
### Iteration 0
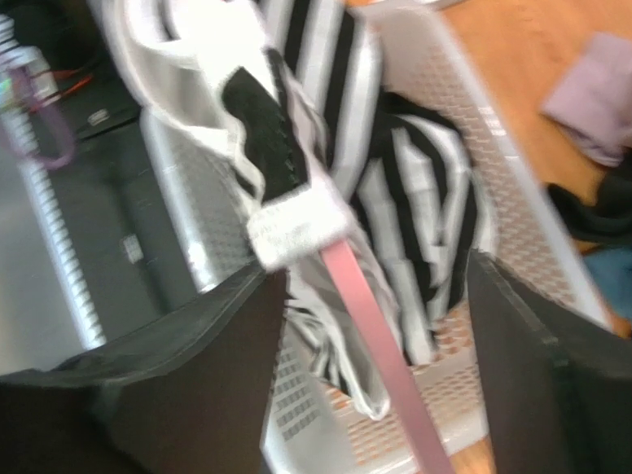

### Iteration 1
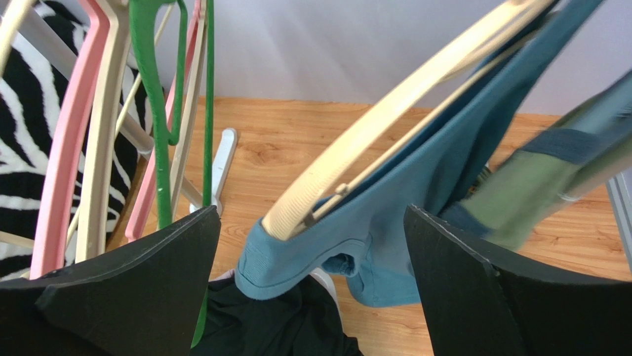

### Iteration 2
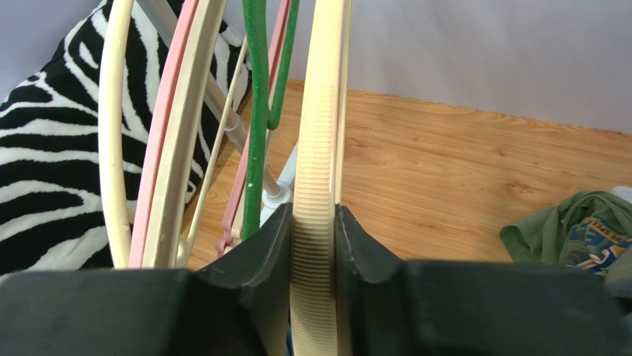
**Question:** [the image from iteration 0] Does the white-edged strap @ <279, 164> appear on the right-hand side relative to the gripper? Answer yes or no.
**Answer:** No

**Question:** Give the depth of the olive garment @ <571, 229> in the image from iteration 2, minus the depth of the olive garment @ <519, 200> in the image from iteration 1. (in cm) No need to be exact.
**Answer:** 22

